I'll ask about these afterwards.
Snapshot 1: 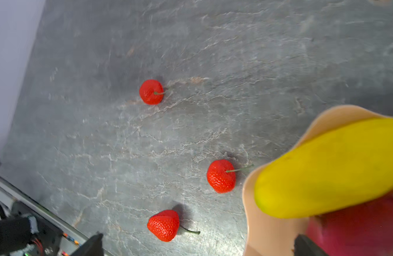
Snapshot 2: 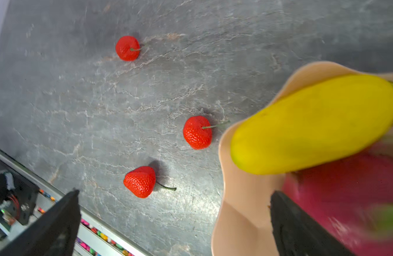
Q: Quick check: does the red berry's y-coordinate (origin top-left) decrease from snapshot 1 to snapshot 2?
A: yes
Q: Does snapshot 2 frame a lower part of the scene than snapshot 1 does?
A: yes
